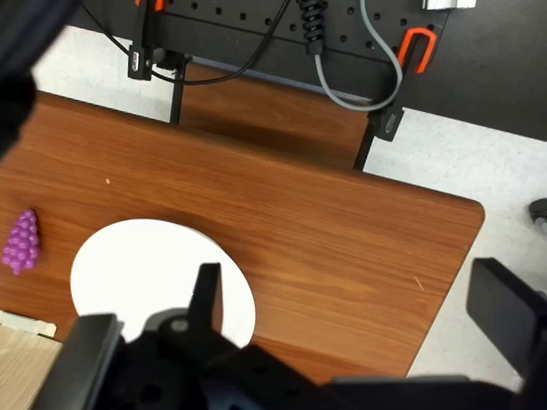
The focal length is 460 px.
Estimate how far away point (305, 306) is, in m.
0.552
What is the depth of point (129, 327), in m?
0.552
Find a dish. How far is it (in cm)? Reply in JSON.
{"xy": [140, 274], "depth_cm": 55.4}
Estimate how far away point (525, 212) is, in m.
1.210
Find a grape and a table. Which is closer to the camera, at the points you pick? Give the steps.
Grape: pixel (20, 242), depth ~ 54.3 cm
Table: pixel (318, 212), depth ~ 48.6 cm
Comparison: 48.6 < 54.3
Answer: table
